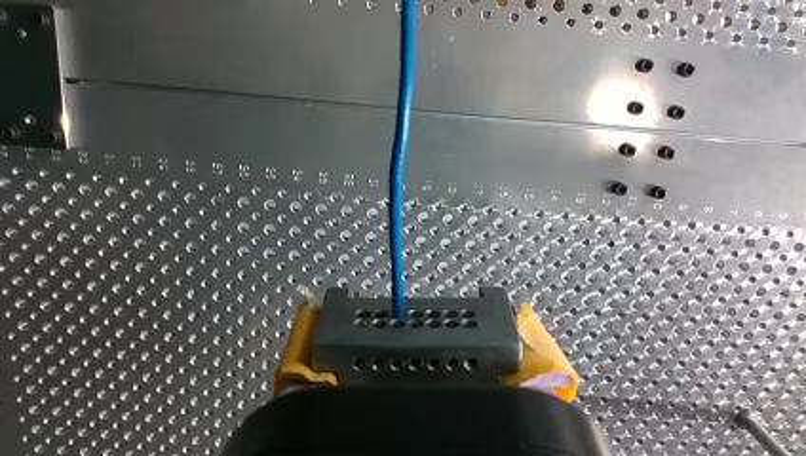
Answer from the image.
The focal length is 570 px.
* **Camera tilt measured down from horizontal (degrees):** 74
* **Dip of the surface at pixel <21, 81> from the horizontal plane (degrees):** 1
